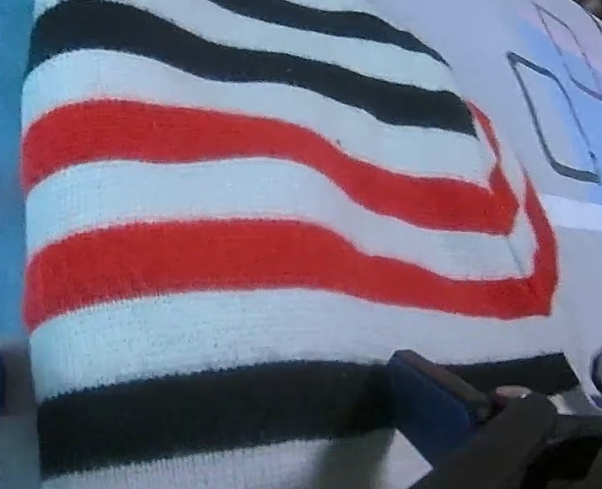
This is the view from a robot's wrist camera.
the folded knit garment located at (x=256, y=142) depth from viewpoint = 16.5cm
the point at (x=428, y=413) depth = 12.8cm
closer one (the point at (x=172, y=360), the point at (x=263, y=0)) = the point at (x=172, y=360)
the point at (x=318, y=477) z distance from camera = 13.2cm
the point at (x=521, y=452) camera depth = 8.4cm
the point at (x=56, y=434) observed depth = 11.2cm
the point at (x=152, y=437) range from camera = 11.6cm
